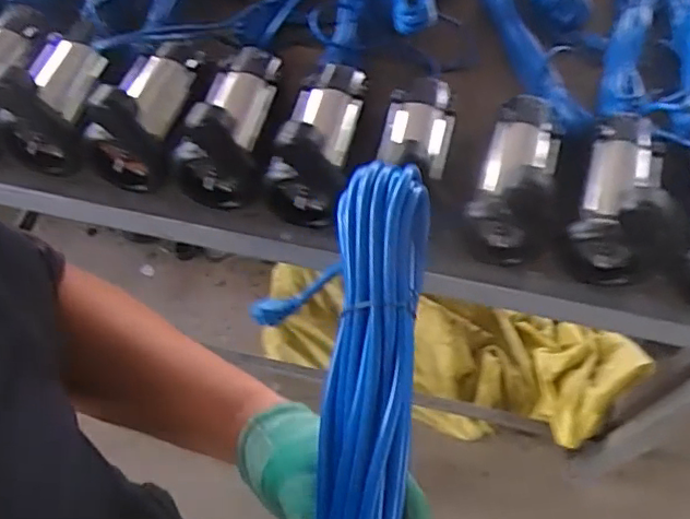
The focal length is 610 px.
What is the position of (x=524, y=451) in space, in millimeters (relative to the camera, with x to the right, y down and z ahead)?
(421, 450, 1430)

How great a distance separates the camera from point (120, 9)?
1012 millimetres

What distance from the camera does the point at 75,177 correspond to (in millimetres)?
858

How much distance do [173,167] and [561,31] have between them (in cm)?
70.9

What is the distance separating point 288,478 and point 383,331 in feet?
0.33

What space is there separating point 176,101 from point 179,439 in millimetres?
617

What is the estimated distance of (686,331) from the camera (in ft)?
2.64

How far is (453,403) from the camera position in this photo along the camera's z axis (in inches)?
54.48

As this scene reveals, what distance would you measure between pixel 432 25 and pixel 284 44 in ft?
0.80

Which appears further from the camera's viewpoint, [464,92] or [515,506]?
[515,506]

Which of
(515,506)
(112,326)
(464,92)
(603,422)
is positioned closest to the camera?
(112,326)

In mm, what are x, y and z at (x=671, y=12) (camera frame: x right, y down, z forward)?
(541, -408, 1013)

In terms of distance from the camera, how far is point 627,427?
45.84 inches

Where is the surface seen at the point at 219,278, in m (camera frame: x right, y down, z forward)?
(-0.344, 0.051, 1.695)

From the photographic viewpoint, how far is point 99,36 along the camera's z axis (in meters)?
0.89

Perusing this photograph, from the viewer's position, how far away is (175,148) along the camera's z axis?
2.573 feet

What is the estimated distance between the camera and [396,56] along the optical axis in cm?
99.7

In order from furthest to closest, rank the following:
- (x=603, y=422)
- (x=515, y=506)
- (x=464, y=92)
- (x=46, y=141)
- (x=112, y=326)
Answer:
(x=515, y=506), (x=603, y=422), (x=464, y=92), (x=46, y=141), (x=112, y=326)

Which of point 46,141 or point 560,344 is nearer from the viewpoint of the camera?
point 46,141

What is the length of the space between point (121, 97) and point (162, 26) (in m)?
0.26

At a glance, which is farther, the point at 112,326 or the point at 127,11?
the point at 127,11

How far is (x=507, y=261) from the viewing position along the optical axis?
818 millimetres

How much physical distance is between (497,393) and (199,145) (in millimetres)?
935
